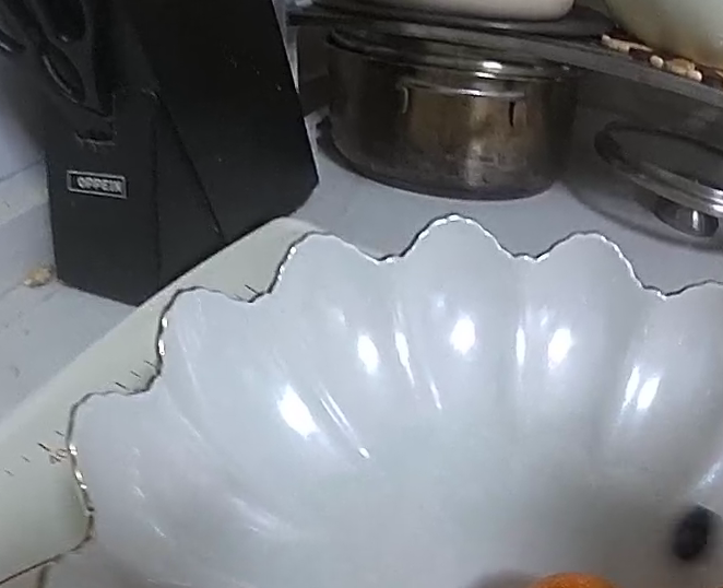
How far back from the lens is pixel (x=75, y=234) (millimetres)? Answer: ~354 millimeters
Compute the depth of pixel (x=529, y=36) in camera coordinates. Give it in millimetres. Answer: ~425 millimeters
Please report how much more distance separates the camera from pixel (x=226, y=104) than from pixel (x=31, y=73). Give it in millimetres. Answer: ~56 millimeters
